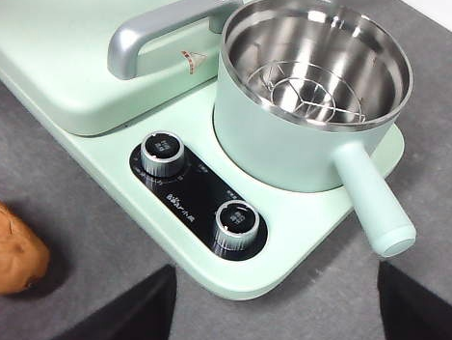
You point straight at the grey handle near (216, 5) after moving 5 cm left and 7 cm up.
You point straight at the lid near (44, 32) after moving 20 cm left and 5 cm up.
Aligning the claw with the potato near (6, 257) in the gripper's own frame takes 19 cm left and 9 cm down.
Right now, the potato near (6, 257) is 26 cm from the gripper tips.
